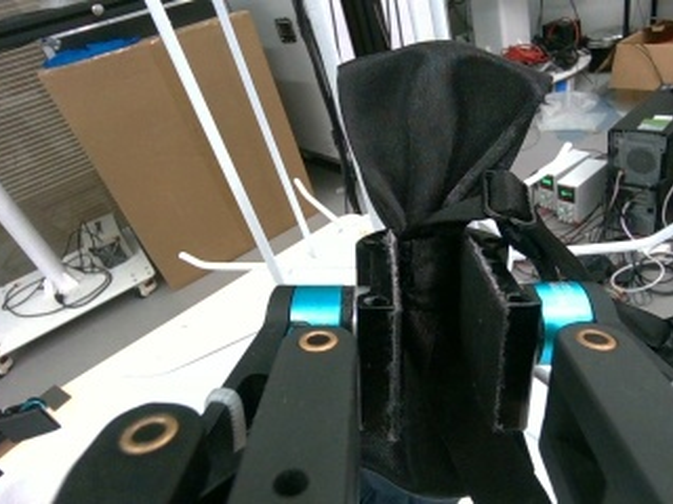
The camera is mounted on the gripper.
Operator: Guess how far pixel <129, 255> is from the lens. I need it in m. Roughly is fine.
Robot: It's 2.16 m away.
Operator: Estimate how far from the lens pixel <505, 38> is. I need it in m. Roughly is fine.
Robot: Close to 2.59 m.
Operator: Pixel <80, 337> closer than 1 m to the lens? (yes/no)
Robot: No
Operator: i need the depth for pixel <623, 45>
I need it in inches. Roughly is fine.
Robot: I'd estimate 79 in.
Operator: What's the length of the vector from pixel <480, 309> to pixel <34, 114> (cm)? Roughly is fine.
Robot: About 255 cm.
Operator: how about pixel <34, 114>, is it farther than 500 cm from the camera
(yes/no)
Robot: No
